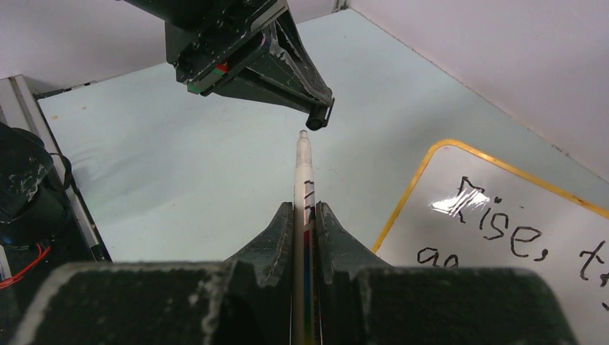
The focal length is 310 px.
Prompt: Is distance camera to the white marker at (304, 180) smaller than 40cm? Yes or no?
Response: Yes

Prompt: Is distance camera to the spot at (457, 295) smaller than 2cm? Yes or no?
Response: No

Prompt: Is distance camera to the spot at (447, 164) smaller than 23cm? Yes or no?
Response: No

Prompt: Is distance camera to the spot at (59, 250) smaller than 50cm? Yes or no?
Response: Yes

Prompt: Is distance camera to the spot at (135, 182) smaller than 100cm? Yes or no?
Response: Yes

